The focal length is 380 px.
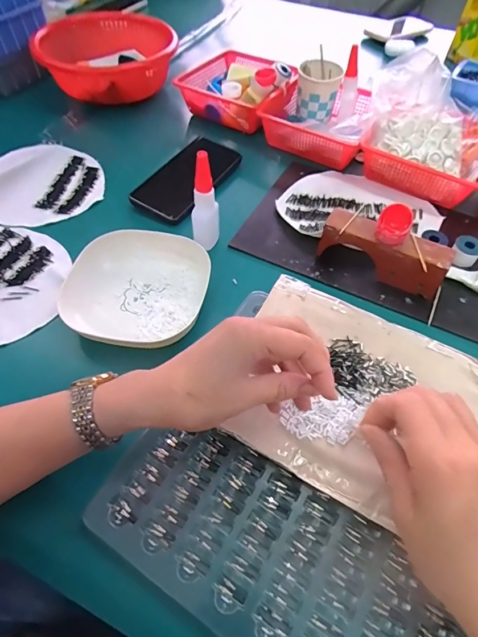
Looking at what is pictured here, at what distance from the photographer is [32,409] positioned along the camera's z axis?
26.6 centimetres

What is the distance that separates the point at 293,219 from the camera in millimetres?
476

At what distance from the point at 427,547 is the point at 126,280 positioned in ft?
1.143

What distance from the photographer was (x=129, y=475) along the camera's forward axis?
0.979 ft

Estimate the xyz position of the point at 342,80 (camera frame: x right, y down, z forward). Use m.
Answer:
(0.149, -0.344, 0.547)

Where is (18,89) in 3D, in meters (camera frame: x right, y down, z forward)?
(-0.379, -0.395, 0.651)

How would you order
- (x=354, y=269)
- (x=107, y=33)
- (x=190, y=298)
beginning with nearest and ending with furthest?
(x=190, y=298) → (x=354, y=269) → (x=107, y=33)

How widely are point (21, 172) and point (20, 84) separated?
237 millimetres

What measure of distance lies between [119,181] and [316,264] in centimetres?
45.8

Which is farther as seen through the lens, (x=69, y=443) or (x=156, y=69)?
(x=156, y=69)

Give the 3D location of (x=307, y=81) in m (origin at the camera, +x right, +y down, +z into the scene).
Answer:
(0.099, -0.346, 0.554)

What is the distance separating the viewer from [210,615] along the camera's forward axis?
24.6 cm

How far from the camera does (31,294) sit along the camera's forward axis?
0.409 metres

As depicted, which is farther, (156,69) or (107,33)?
(107,33)

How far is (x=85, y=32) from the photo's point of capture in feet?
2.213

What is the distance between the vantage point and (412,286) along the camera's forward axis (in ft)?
1.338

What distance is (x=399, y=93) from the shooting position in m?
0.501

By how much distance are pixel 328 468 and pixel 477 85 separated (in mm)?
660

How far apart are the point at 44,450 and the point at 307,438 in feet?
0.635

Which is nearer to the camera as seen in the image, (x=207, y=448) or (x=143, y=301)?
(x=207, y=448)

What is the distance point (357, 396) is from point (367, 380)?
0.060 ft

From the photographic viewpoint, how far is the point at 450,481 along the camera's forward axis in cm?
21.4

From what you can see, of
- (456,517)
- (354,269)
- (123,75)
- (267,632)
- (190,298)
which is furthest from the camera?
(123,75)
